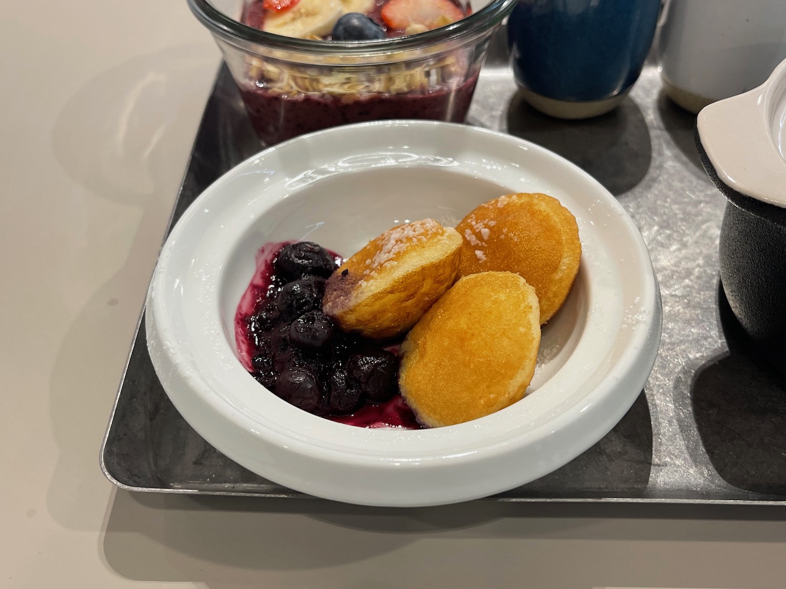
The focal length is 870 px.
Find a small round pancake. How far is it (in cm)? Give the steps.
Pixel: (472, 350)
Edge pixels: (417, 418), (526, 281)
Span in the image = sqrt((526 - 417)**2 + (418 - 281)**2) = 175 px
Actual span ~ 6.3 cm
Depth = focal length * actual span / span in the image = 870 * 6.3 / 175 = 31.3 cm
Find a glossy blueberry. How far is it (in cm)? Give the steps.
Pixel: (304, 260)
Edge pixels: (276, 260), (335, 262)
Span in the image = sqrt((335 - 276)**2 + (262 - 260)**2) = 59 px
Actual span ~ 2.5 cm
Depth = focal length * actual span / span in the image = 870 * 2.5 / 59 = 36.9 cm
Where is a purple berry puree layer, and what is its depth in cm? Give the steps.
Pixel: (358, 110)
Edge pixels: (250, 114), (471, 98)
Span in the image = sqrt((471 - 250)**2 + (114 - 98)**2) = 222 px
Actual span ~ 11.0 cm
Depth = focal length * actual span / span in the image = 870 * 11.0 / 222 = 43.1 cm
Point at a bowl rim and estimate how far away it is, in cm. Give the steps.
Pixel: (481, 451)
Edge pixels: (151, 337), (658, 329)
Span in the image = sqrt((658 - 151)**2 + (337 - 329)**2) = 507 px
Actual span ~ 17.0 cm
Depth = focal length * actual span / span in the image = 870 * 17.0 / 507 = 29.2 cm
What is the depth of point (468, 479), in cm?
28.4
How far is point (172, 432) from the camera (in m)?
0.353
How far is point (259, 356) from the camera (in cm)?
34.6
